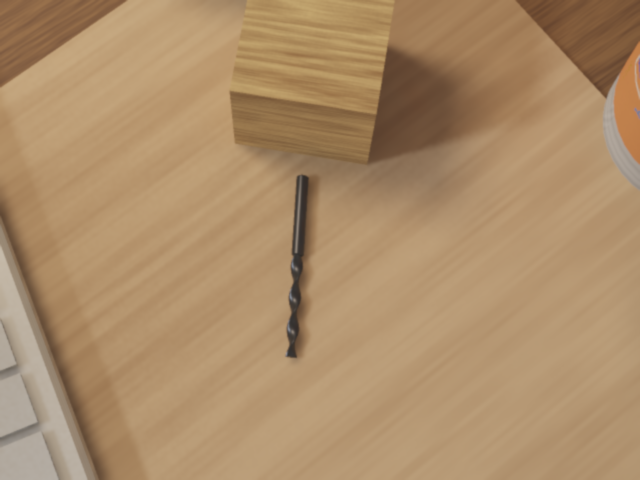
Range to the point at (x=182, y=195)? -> 415 mm
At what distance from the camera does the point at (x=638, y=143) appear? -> 398 mm
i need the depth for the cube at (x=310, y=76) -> 380 mm
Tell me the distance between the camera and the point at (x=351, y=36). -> 384 mm
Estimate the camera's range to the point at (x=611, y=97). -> 418 mm
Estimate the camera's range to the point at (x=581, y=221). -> 417 mm
